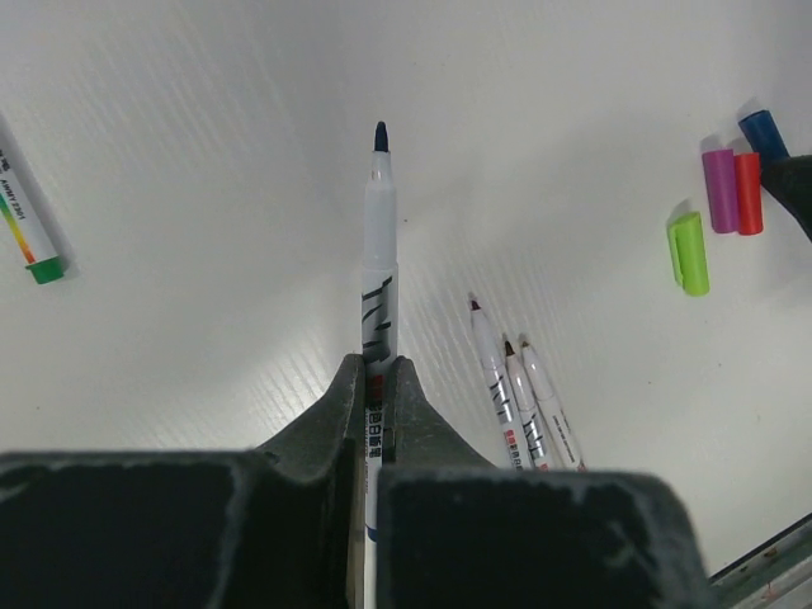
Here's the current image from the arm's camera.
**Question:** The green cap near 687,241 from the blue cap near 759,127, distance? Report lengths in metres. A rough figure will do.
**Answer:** about 0.06 m

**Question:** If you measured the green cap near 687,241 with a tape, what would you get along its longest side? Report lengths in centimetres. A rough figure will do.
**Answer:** about 4 cm

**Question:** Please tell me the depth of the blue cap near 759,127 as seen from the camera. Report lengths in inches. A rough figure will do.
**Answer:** about 9 in

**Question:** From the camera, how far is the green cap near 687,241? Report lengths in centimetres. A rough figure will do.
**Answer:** about 24 cm

